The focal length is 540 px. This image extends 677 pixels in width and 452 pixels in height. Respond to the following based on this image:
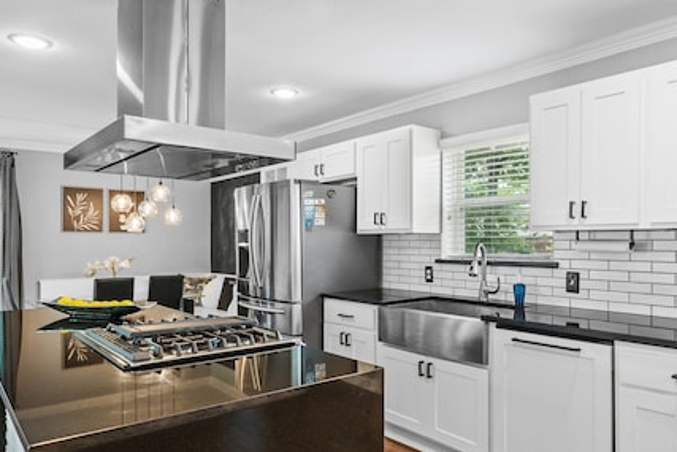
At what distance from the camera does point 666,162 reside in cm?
243

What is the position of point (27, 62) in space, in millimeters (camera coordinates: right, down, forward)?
(-1987, -1043, 3576)

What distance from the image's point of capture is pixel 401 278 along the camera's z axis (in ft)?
14.5

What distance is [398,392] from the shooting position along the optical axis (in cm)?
343

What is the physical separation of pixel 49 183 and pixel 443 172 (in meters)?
4.30

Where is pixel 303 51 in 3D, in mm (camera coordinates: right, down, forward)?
(-207, -1058, 3326)

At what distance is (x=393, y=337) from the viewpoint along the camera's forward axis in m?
3.46

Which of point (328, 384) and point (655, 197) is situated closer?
point (328, 384)

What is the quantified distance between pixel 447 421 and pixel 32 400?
235 centimetres

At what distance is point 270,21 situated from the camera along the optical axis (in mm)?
2883

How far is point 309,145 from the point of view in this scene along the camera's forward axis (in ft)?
18.5

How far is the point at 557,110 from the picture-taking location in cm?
287

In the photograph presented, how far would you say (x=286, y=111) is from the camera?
4809mm

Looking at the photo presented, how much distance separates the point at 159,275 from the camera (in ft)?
21.5

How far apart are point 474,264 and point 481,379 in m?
0.82

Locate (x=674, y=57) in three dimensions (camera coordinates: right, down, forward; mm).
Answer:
(1769, -881, 2790)

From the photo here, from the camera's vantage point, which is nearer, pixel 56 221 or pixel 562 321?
pixel 562 321

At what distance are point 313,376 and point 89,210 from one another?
5.40 m

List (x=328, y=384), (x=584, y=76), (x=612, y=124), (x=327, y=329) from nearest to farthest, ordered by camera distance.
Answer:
(x=328, y=384) → (x=612, y=124) → (x=584, y=76) → (x=327, y=329)

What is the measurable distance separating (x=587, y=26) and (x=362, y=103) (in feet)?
6.60

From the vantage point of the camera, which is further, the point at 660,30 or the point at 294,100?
the point at 294,100

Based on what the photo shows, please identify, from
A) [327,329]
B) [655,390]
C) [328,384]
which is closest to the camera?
[328,384]

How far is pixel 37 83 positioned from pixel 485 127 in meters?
3.25
